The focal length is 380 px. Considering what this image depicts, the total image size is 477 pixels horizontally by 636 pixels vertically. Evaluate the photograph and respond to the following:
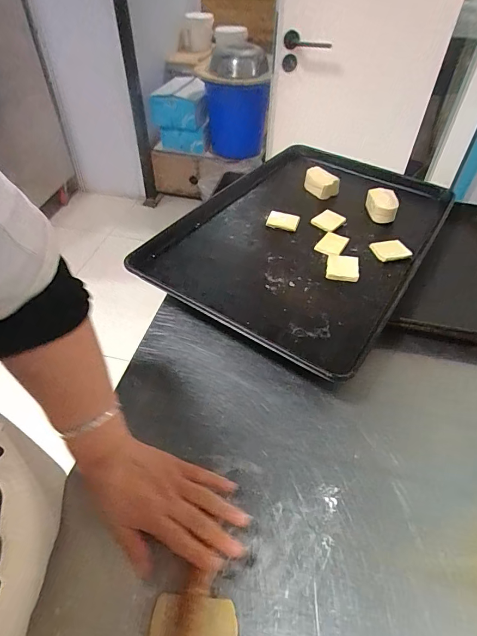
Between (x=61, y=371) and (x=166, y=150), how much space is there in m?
2.395

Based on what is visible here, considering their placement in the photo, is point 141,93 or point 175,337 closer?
point 175,337

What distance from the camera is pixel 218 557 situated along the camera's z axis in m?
0.360

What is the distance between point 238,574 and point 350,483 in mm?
159

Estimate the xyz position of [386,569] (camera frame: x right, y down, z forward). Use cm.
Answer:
(15.2, 25.9, 39.3)

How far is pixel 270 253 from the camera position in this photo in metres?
0.681

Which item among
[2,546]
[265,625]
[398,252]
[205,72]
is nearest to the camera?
[2,546]

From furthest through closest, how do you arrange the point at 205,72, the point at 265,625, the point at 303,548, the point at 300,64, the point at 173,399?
the point at 205,72
the point at 300,64
the point at 173,399
the point at 303,548
the point at 265,625

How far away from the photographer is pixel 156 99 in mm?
2359

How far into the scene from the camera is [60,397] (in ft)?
1.209

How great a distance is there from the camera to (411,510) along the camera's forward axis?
0.434 metres

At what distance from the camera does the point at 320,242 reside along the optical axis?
695 mm

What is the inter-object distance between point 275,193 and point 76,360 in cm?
61.8

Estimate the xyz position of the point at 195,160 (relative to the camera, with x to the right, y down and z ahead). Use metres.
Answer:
(-0.266, -0.980, 2.374)

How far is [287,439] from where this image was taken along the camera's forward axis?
1.594 feet

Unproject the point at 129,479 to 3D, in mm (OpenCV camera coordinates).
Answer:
(-111, 166, 391)

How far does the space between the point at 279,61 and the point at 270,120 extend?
48.8 centimetres

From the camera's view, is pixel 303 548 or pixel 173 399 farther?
pixel 173 399

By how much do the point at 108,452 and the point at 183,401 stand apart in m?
0.137

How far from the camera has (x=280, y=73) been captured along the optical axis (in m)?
1.518

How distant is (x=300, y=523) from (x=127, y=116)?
8.461 feet

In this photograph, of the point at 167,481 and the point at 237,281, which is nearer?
the point at 167,481

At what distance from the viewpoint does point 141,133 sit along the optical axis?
2446 mm
